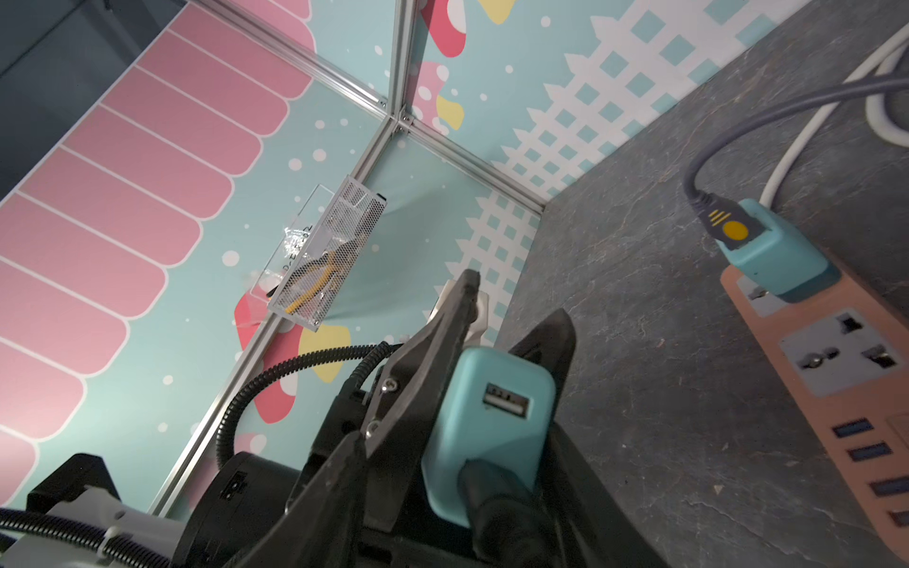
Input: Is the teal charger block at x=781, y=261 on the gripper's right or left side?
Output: right
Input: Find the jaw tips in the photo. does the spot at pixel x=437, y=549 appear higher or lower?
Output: lower
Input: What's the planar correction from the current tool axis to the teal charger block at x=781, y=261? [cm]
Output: 17.3 right; 2.0 up
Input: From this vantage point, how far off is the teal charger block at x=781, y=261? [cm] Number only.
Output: 16.5
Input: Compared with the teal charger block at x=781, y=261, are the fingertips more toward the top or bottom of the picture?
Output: bottom
